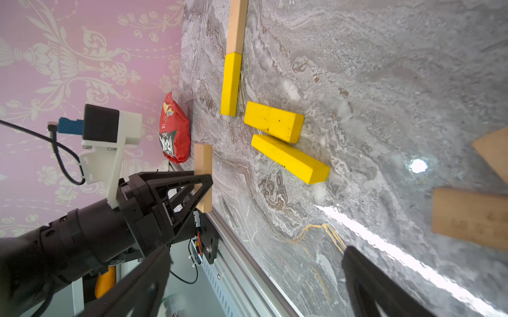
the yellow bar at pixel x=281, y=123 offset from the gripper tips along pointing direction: 0.133 m
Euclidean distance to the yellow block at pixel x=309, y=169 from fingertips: 0.087 m
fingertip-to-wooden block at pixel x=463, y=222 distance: 0.116 m
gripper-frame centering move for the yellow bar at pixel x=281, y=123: Right: 0.029 m / up: 0.028 m
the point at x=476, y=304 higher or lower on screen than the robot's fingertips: Lower
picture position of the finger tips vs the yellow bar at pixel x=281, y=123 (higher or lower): Lower
